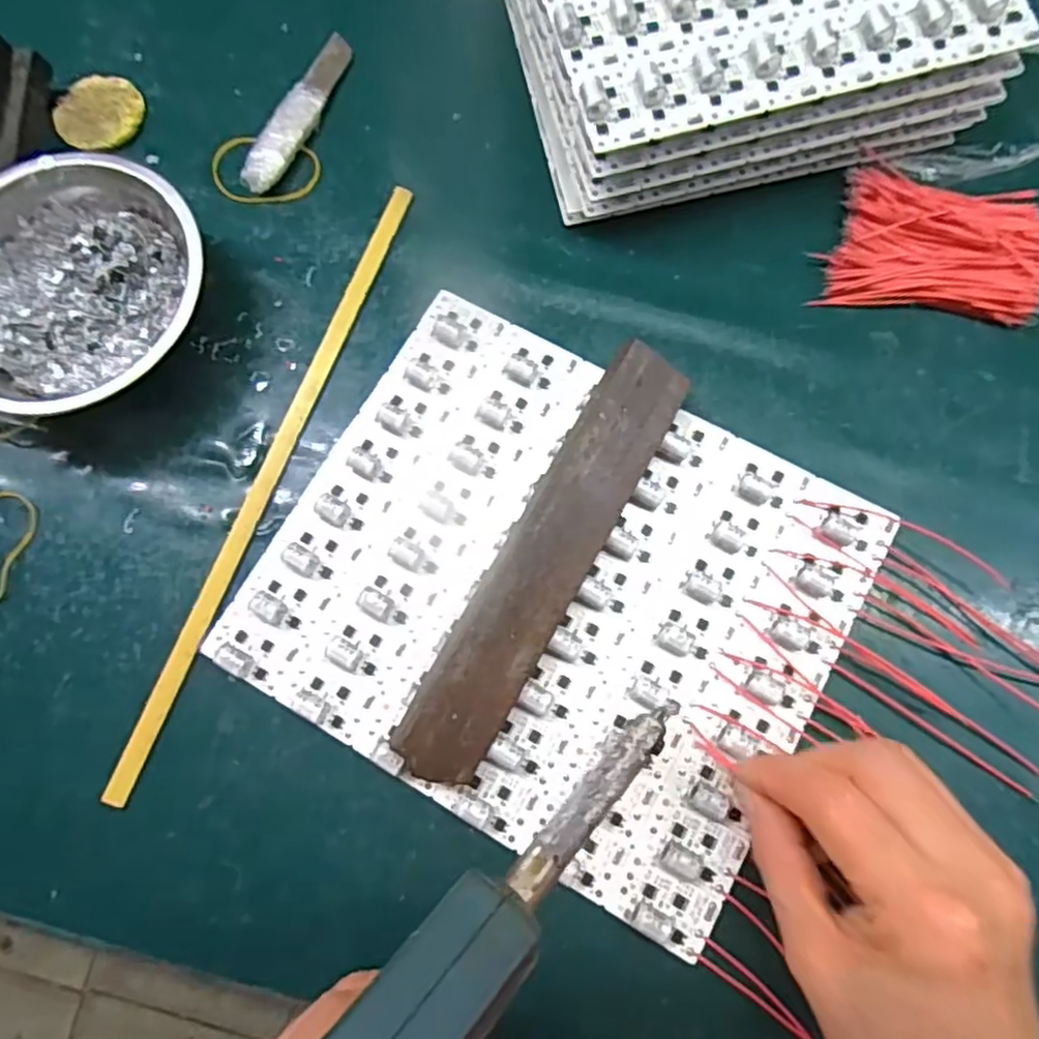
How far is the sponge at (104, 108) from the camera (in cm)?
37.6
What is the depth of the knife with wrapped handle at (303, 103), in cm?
36.9
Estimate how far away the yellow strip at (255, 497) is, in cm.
32.3
